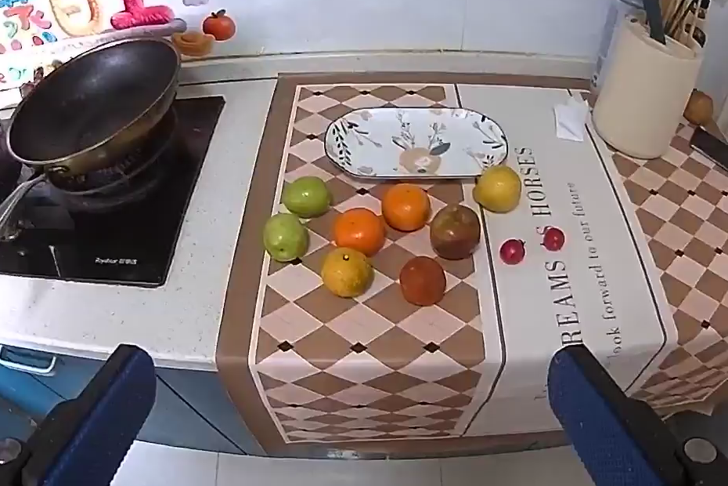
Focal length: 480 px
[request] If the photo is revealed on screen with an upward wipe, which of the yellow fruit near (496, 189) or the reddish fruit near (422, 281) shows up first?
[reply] The reddish fruit.
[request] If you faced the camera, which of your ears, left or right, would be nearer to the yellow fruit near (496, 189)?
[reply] Left.
